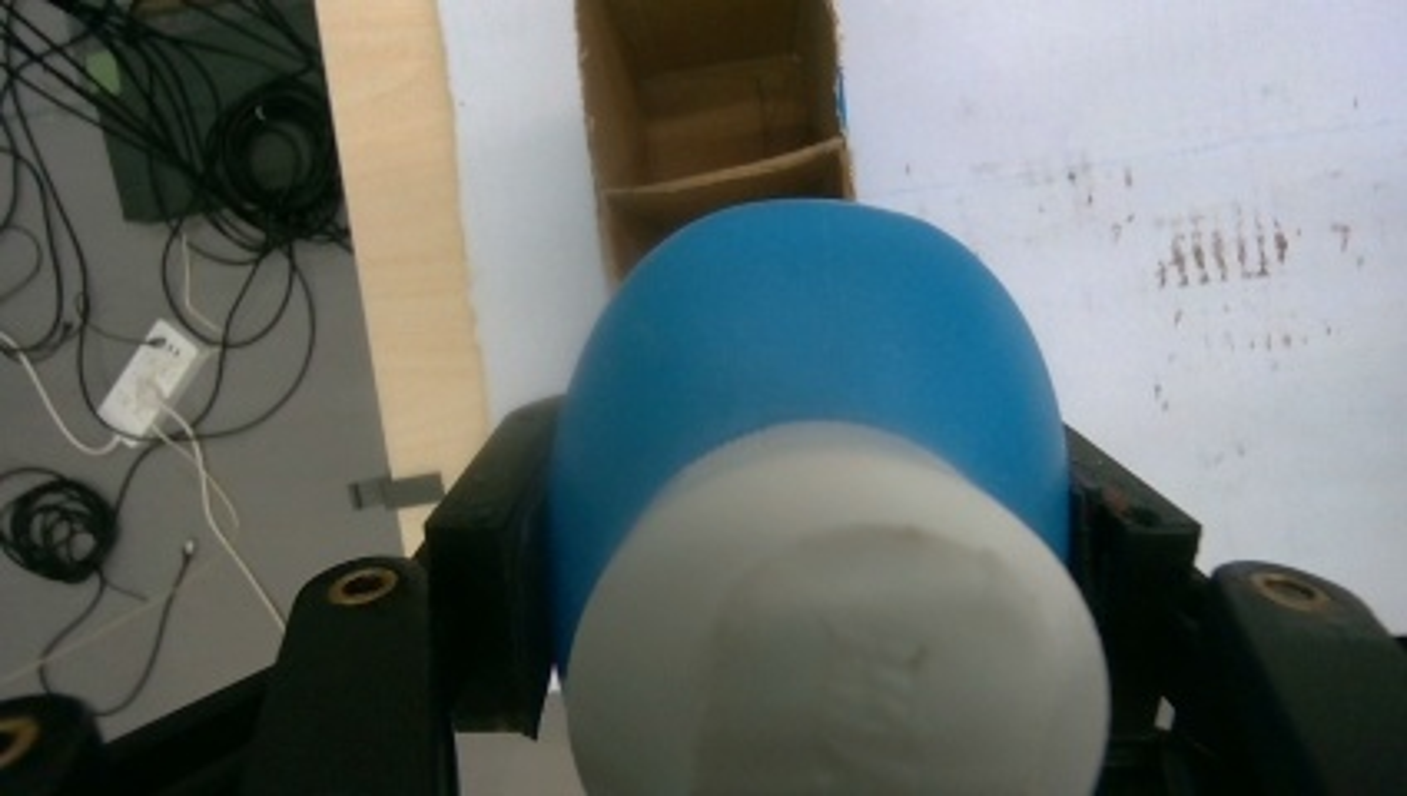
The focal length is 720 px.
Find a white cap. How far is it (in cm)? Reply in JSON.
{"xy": [831, 611], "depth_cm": 5.3}
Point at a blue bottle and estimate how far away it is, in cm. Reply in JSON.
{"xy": [814, 379], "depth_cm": 7.2}
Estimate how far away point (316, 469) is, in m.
1.191
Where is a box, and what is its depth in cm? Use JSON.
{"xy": [715, 114], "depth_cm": 43.1}
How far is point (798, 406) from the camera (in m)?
0.071
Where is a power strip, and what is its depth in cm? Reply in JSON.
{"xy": [144, 379], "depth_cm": 120.2}
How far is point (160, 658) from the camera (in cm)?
126.5
